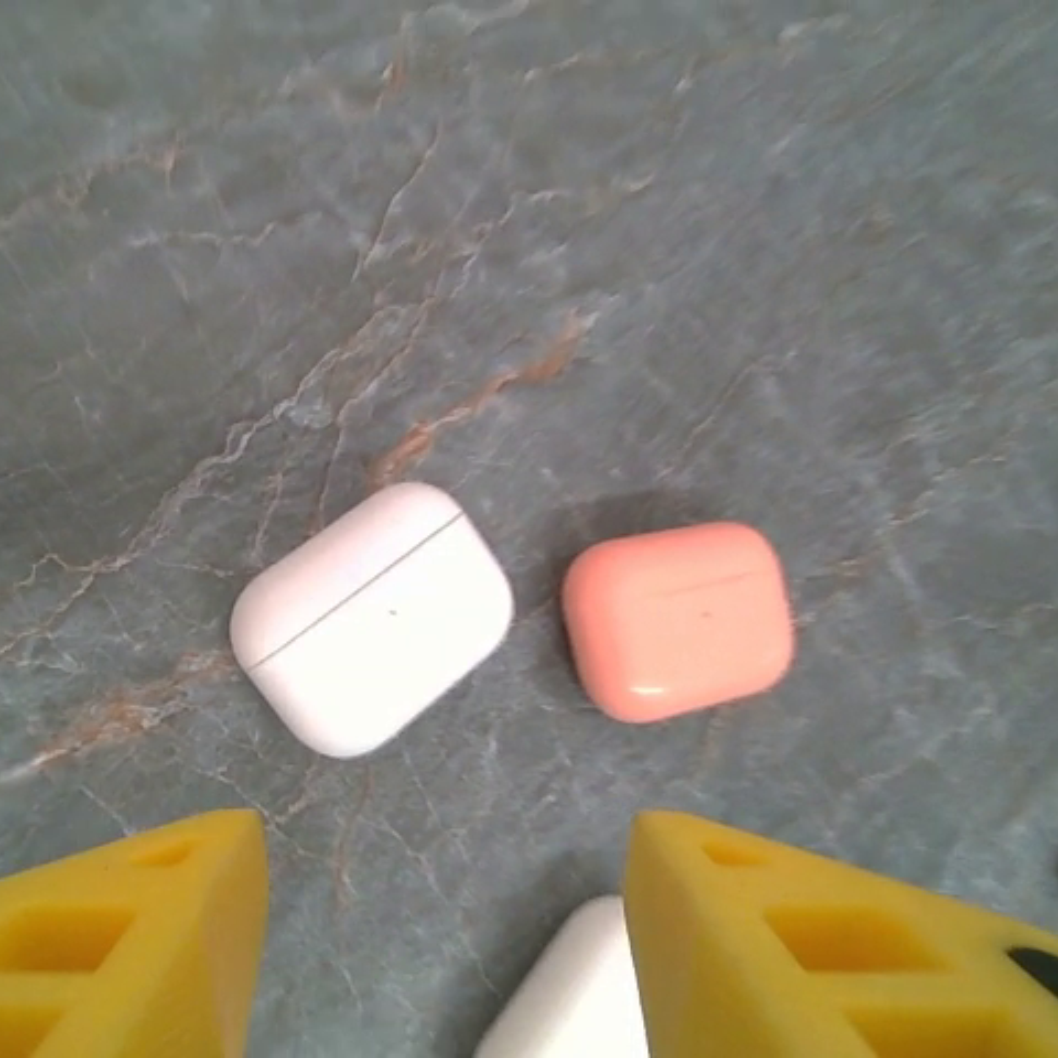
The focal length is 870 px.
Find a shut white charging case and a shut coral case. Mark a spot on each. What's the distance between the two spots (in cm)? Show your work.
Shut white charging case: at (373, 620), depth ~ 18.1 cm
Shut coral case: at (677, 620), depth ~ 20.6 cm
Difference in the image plane ~ 7.1 cm
Depth difference = 20.6 - 18.1 = 2.5 cm
Distance = sqrt(difference in the image plane**2 + depth difference**2) = sqrt(7.1**2 + 2.5**2) = 7.5 cm
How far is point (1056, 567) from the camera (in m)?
0.28
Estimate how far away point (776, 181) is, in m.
0.27
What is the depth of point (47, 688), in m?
0.18
